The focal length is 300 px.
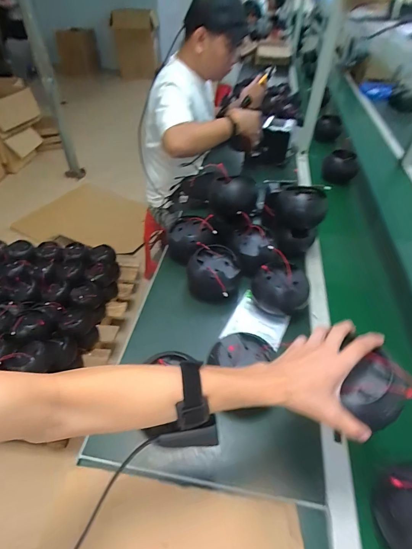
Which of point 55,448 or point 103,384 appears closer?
point 103,384

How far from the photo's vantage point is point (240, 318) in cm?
68.4

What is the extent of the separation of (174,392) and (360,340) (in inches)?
9.63

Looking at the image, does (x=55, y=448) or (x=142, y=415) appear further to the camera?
(x=55, y=448)

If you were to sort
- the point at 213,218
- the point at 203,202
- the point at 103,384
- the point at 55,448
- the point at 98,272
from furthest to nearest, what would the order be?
1. the point at 98,272
2. the point at 55,448
3. the point at 203,202
4. the point at 213,218
5. the point at 103,384

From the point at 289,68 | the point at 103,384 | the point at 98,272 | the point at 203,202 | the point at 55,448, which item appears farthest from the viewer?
the point at 289,68

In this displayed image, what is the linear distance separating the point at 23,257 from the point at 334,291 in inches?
56.88

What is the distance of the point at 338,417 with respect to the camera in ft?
1.134

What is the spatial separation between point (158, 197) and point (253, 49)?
1678 millimetres

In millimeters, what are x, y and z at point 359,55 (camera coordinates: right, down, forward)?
(353, -505, 692)

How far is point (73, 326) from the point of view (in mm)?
1169

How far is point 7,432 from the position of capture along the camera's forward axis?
0.850 feet

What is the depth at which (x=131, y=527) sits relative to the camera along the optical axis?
431mm

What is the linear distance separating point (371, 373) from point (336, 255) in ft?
1.658

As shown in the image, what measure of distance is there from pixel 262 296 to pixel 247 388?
36.1 cm

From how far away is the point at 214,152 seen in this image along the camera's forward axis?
3.602ft

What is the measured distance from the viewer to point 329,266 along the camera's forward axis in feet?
2.686

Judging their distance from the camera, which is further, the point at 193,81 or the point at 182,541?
the point at 193,81

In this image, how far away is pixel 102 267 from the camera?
1406 mm

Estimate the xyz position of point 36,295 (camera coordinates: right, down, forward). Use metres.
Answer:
(-0.718, 0.090, 1.274)

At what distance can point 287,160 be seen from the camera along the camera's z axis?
1.206 m

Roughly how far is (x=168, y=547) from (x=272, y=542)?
0.472ft

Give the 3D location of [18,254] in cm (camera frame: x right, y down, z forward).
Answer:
(-92.2, -9.9, 147.9)
